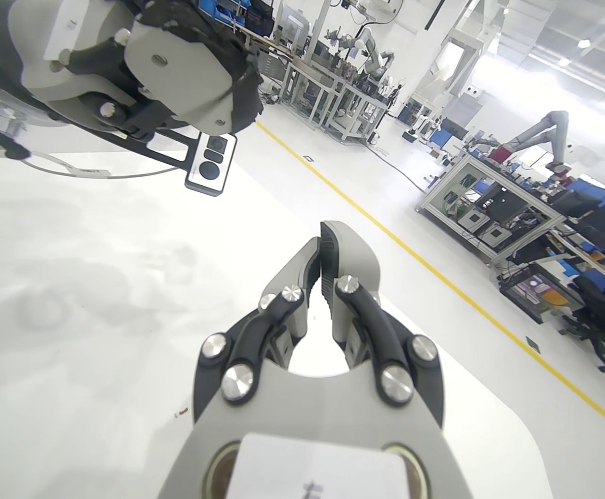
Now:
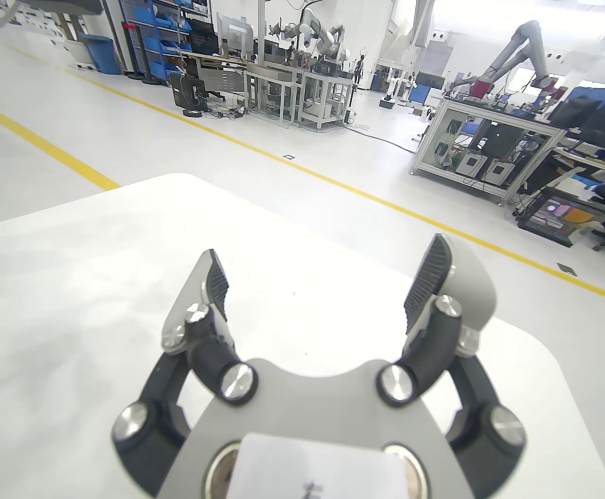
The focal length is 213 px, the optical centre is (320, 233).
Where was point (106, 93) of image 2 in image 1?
hidden
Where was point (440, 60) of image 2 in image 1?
[467, 113]
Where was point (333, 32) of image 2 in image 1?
[384, 56]
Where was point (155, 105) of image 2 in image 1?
hidden
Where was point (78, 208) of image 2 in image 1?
[115, 163]
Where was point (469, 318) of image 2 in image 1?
moved
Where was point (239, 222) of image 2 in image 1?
[271, 225]
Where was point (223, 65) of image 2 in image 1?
[270, 50]
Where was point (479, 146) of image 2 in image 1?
[484, 205]
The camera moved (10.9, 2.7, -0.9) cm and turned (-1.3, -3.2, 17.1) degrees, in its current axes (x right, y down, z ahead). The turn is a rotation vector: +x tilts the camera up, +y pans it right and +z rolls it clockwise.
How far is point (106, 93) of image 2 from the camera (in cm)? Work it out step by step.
Match in image 1: hidden, so can't triangulate
Estimated depth ≈ 306.2 cm
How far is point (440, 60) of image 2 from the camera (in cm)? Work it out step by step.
Match in image 1: (467, 113)
Lens distortion: small
Without the rotation = (467, 113) rotated by (1.3, 3.2, -17.1) degrees = (442, 60)
Shift in x = 442 − 440 = 2 px, too small to triangulate
Estimated depth ≈ 494.0 cm
